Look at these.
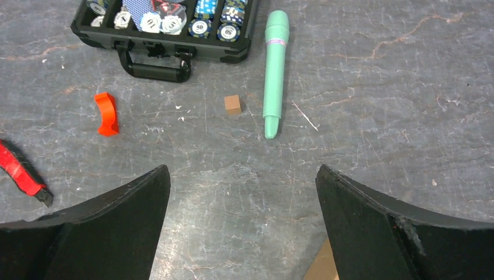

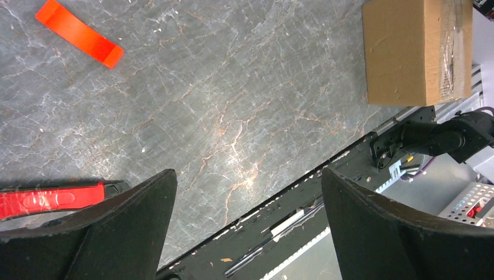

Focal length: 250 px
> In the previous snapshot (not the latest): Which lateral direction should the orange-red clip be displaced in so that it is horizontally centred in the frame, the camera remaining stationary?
right
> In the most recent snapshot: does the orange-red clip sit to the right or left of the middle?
left
